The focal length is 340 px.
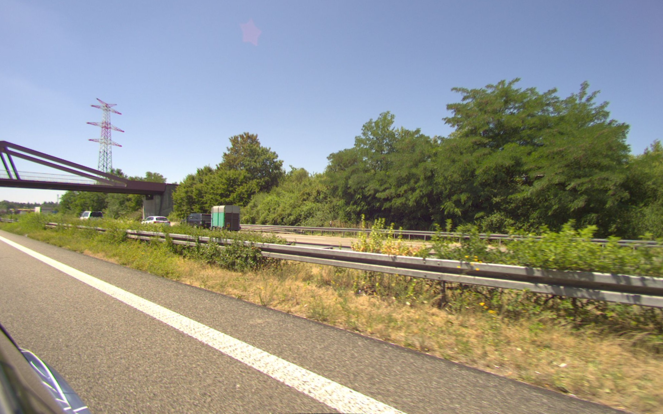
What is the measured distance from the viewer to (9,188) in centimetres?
5350

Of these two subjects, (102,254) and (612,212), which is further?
(612,212)

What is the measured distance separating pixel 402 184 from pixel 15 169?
5523 centimetres

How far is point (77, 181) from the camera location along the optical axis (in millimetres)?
60760

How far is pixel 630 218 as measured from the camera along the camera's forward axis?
67.0 feet

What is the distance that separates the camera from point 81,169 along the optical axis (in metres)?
55.4

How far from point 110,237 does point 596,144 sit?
89.9ft

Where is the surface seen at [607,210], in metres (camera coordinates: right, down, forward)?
(16.38, 0.28, 20.06)

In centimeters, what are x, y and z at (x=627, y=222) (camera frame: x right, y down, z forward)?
(1822, 99, 2083)

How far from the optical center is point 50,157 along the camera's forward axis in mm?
52537

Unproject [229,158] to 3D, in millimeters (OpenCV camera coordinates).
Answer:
(-15847, -7613, 56632)

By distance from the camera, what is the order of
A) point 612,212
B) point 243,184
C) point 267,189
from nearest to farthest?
1. point 612,212
2. point 243,184
3. point 267,189

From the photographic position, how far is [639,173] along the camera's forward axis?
21.6 metres

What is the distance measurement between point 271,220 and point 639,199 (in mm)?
32292

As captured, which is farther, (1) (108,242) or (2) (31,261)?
(1) (108,242)

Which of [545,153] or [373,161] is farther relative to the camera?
[373,161]

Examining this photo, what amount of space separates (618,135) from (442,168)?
10.5m

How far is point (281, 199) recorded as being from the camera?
4339cm

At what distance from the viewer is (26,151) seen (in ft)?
166

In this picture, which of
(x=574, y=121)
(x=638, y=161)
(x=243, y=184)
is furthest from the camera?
(x=243, y=184)

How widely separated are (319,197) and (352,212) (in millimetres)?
6293

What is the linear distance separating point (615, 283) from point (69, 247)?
1754cm

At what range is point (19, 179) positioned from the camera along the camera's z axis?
1969 inches
